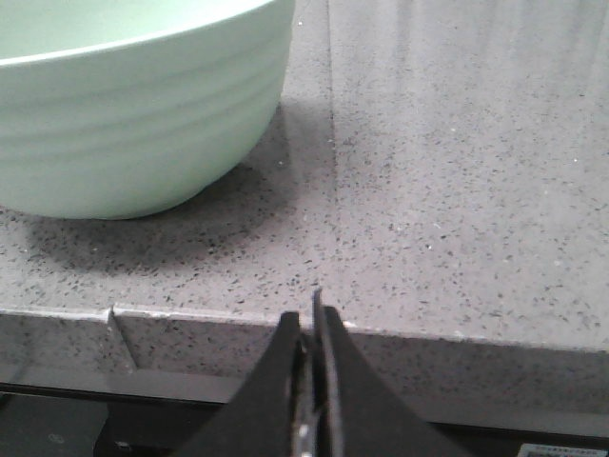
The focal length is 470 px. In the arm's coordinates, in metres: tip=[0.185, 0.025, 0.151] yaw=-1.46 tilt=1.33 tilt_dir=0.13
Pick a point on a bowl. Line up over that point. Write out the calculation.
Bowl: pixel (134, 100)
Spot straight below the gripper: (326, 442)
Error right in the image ≈ -0.055 m
Error up in the image ≈ 0.076 m
Image right, in the arm's axes = (cos(yaw), sin(yaw)) = (cos(-1.46), sin(-1.46)) = (0.111, -0.994)
Image up, in the arm's axes = (-sin(yaw), cos(yaw)) = (0.994, 0.111)
Move = error right × image right + error up × image up = -0.055 × (0.111, -0.994) + 0.076 × (0.994, 0.111) = (0.069, 0.063) m
Goal = tip + move = (0.185, 0.025) + (0.069, 0.063) = (0.254, 0.088) m
Distance to move = √(0.069² + 0.063²) = 0.093 m
Lined up before moving (within 0.02 m)? 0.093 ≥ 0.02, so no
